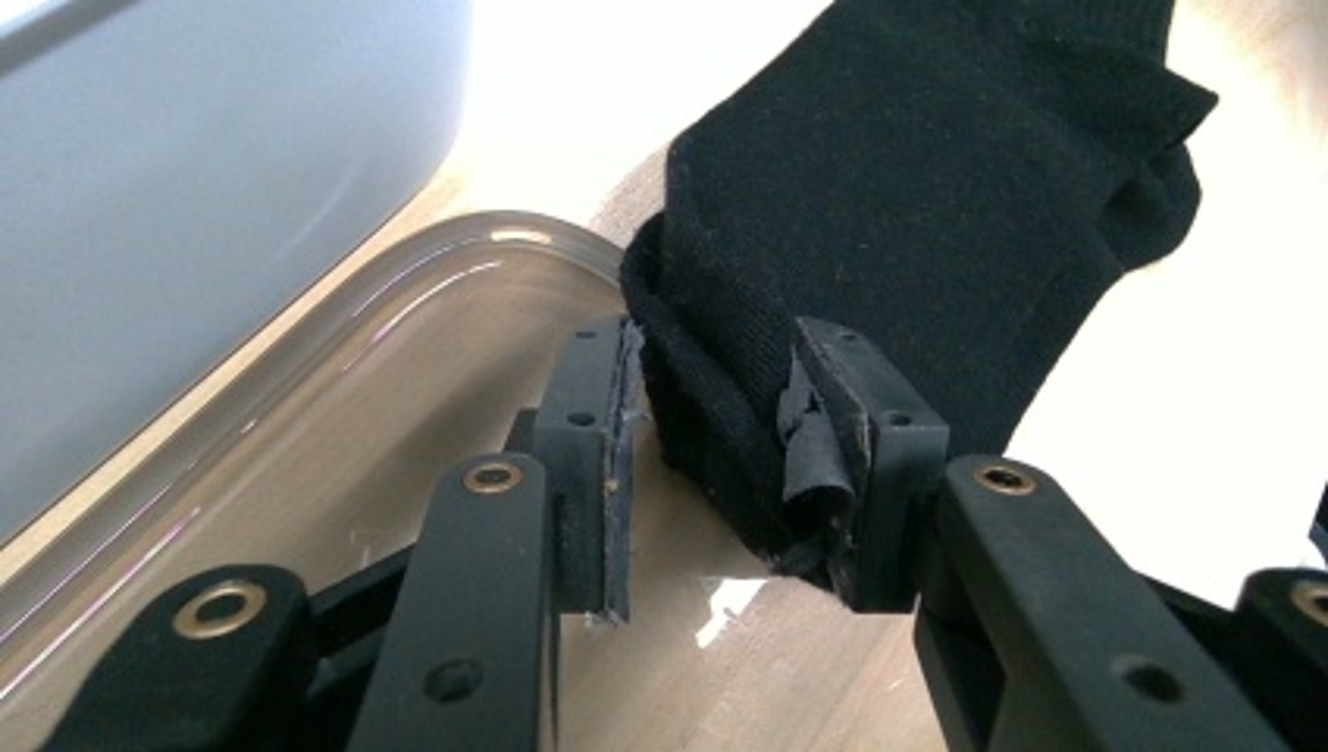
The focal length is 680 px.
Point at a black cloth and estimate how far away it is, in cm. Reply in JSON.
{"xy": [925, 189], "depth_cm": 15.0}
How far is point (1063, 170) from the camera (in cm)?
16.2
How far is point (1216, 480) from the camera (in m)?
0.163
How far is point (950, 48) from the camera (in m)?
0.170
